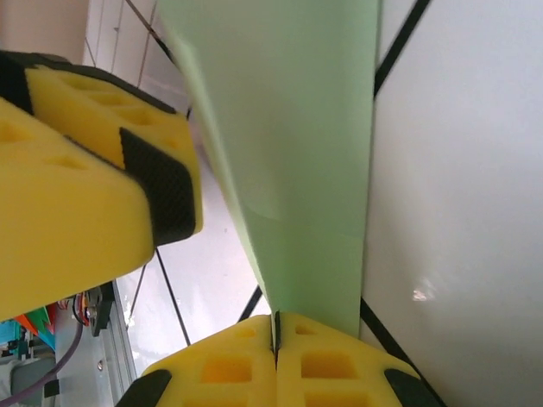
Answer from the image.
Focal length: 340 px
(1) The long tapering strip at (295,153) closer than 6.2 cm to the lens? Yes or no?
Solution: no
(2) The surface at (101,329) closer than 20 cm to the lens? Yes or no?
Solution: no
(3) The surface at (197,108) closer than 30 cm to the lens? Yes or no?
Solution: yes
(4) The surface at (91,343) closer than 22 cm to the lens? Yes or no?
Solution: no
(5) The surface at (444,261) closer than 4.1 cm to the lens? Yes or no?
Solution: no
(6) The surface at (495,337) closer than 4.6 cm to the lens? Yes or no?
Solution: no
